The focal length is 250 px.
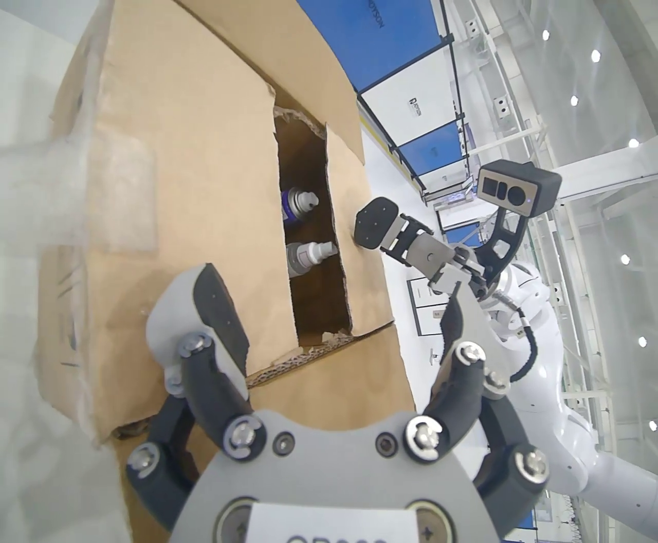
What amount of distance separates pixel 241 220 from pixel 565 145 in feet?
20.629

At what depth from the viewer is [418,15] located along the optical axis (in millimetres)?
1854

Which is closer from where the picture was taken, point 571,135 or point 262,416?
point 262,416

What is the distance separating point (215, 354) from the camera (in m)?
0.079

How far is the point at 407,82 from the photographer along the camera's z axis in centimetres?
254.9

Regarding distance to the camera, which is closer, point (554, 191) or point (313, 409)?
point (313, 409)

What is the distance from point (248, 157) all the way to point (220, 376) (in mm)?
140

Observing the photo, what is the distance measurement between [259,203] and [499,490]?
173 millimetres

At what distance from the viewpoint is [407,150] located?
380.6 cm

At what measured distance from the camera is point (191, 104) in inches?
5.10

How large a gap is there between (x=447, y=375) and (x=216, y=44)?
0.229m

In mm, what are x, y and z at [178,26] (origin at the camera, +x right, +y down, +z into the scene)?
(-90, -140, 128)

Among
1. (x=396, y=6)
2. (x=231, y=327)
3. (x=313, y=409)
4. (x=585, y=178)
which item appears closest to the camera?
(x=231, y=327)

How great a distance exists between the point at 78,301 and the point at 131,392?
3.7 cm

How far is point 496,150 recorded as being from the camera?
4.810 metres

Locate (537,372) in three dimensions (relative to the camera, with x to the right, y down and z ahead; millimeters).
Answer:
(282, 141, 325)

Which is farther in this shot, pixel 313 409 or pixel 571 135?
pixel 571 135

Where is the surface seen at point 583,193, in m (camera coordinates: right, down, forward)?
(4.207, -1.314, 3.827)

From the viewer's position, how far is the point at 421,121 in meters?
3.178

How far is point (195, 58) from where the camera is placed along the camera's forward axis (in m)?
0.136

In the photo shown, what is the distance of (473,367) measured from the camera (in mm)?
77

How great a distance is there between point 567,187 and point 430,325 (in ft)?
11.657

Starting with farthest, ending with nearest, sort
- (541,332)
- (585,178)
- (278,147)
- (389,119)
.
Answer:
(585,178)
(389,119)
(541,332)
(278,147)
